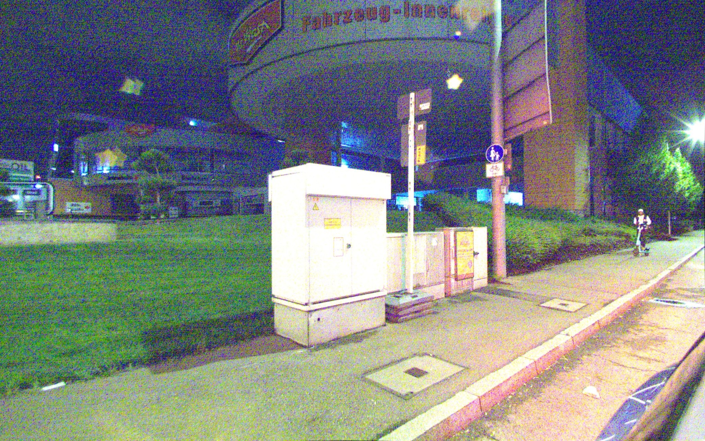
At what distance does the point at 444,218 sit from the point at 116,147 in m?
49.8

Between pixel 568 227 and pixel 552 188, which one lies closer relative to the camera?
pixel 568 227

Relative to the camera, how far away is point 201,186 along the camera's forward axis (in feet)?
192

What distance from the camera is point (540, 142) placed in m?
25.5

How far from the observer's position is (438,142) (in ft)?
157

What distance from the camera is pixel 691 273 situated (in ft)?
32.1

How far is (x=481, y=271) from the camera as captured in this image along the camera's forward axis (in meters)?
7.21

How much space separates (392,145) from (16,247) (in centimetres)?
4661

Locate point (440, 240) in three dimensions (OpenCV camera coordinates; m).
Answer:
(1.60, 0.40, 6.30)

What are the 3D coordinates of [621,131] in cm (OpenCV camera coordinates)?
(3015, -898, 4013)

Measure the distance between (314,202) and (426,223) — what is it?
997cm

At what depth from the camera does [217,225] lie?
11.2 metres

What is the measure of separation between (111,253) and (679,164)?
1425 inches

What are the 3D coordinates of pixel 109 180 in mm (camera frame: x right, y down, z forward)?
(-31392, -4553, 48114)

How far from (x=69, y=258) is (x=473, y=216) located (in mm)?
10536

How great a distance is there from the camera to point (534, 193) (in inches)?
1013

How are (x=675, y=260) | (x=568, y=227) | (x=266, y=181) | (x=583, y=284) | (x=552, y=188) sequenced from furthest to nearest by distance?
(x=266, y=181) → (x=552, y=188) → (x=568, y=227) → (x=675, y=260) → (x=583, y=284)

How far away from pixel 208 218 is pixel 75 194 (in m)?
53.7

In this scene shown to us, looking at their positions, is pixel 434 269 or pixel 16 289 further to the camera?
pixel 434 269

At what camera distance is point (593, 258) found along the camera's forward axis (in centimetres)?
1217

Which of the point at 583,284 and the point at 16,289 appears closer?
the point at 16,289

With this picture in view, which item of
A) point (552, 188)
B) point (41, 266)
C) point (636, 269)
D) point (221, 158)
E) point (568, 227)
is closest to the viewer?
point (41, 266)

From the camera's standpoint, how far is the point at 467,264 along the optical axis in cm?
685
